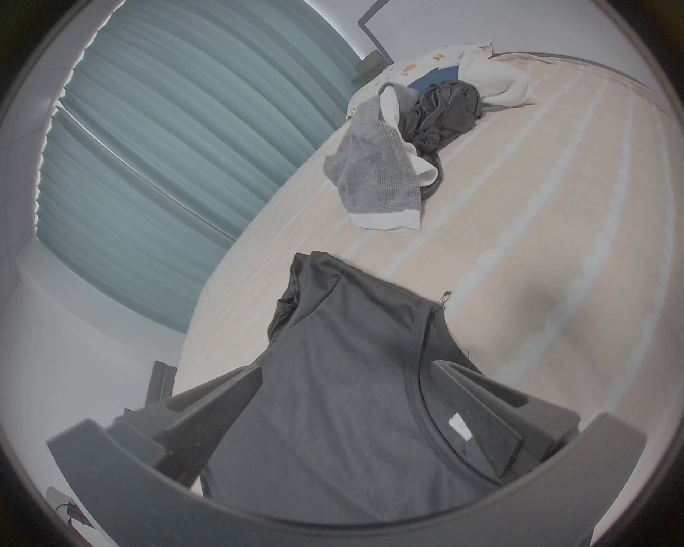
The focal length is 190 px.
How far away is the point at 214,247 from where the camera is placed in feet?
4.622

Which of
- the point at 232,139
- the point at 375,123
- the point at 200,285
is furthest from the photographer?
the point at 200,285

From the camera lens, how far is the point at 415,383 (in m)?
0.130

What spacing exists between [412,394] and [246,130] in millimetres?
1569

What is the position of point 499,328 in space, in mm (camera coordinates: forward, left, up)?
(114, -121, -42)

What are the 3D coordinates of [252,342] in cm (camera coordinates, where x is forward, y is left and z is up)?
(33.5, 17.7, -13.6)

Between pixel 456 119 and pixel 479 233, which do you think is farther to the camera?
pixel 456 119

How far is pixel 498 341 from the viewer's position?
0.110 meters

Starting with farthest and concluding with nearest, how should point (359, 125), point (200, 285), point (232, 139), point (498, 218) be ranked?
point (200, 285) > point (232, 139) > point (359, 125) > point (498, 218)

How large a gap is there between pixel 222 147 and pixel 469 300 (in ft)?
5.167

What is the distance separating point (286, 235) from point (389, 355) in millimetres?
427

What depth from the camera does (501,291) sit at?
12.4 cm

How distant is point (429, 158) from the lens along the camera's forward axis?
242mm

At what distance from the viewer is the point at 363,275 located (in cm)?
20.5

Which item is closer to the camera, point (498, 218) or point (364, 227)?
point (498, 218)

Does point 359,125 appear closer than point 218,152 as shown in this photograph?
Yes

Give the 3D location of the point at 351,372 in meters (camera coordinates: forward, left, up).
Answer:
(0.172, -0.010, -0.099)

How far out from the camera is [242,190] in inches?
48.80

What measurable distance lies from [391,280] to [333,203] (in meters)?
0.260

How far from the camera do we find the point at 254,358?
30.5 centimetres

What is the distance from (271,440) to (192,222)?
1.645 meters

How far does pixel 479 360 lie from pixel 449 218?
0.152m

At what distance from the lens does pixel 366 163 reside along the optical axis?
0.734ft
